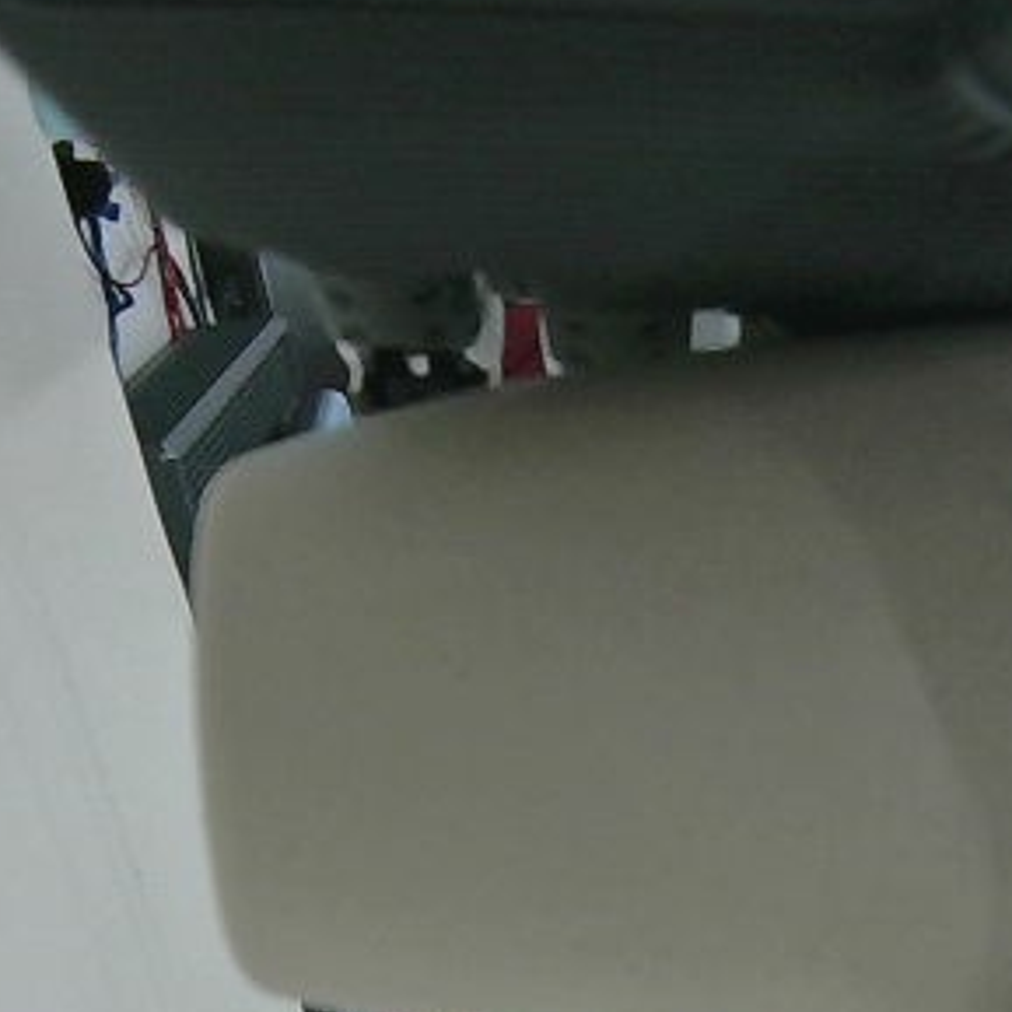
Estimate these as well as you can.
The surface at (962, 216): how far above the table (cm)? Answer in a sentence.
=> Measured up from the table, the surface at (962, 216) is at 23.3 cm.
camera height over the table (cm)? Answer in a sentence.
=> The lens's height over the table is 21.7 cm.
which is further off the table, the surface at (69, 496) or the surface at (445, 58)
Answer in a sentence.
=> Of the surface at (69, 496) and the surface at (445, 58), the surface at (445, 58) is higher.
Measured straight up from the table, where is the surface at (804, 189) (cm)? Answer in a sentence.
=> The surface at (804, 189) is 22.4 cm above the table.
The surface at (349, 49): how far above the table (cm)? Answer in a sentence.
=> Measured up from the table, the surface at (349, 49) is at 20.1 cm.
